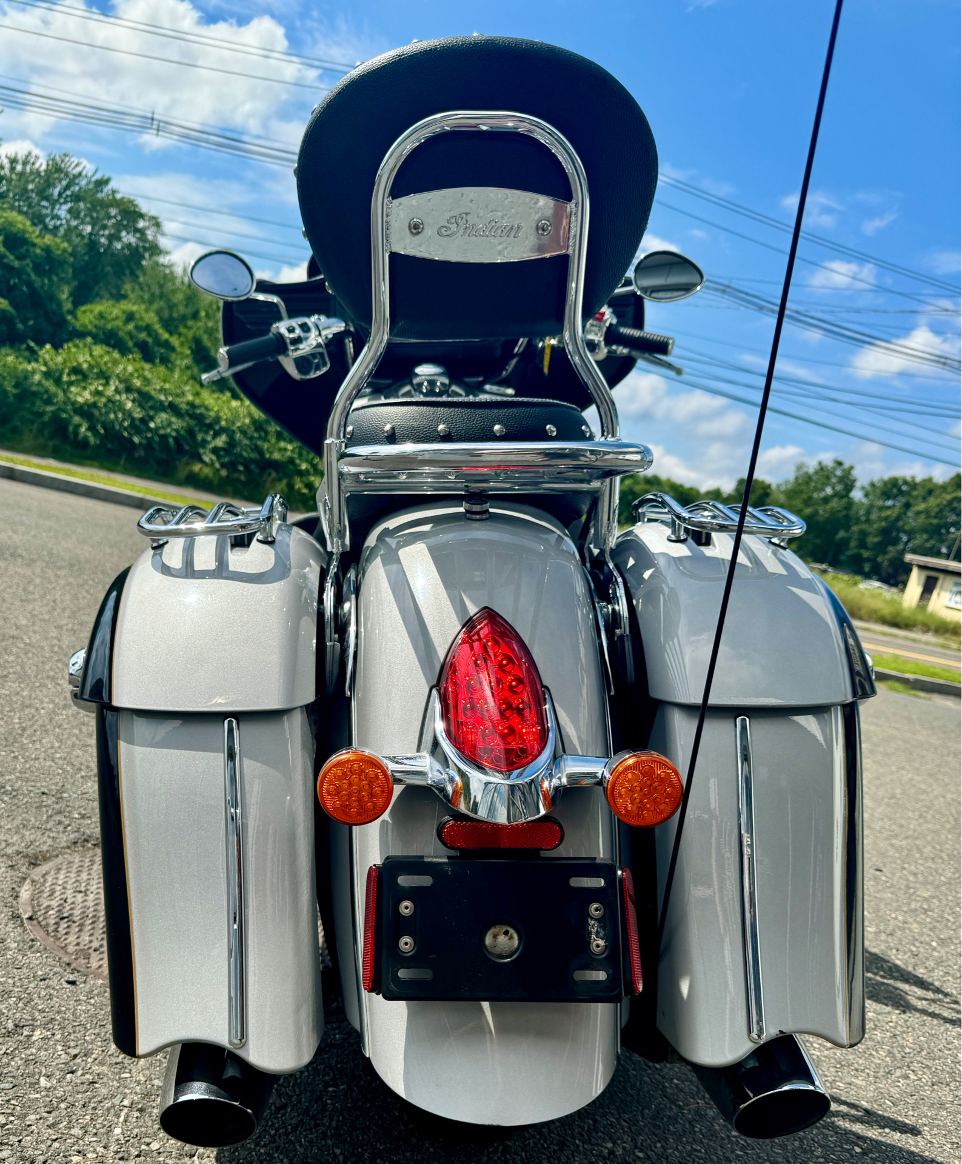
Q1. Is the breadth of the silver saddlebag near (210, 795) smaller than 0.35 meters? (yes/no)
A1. yes

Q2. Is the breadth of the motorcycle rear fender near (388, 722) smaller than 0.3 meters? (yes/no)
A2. yes

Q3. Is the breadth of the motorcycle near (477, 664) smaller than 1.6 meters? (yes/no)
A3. yes

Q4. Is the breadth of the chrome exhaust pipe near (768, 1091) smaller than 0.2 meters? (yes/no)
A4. yes

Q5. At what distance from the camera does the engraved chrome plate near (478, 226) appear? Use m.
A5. approx. 0.944 meters

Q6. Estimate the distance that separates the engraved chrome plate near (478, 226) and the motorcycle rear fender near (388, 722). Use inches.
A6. approx. 17.1 inches

